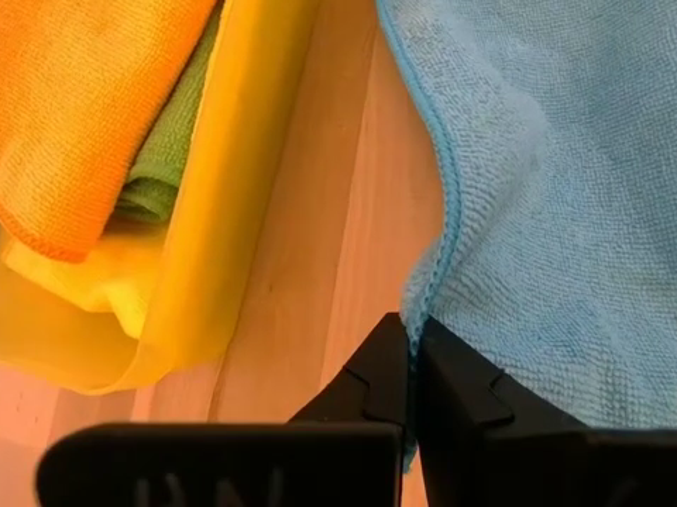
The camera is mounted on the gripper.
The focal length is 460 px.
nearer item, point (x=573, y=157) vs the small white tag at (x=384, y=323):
not in view
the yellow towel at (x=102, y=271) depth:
0.203 metres
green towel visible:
yes
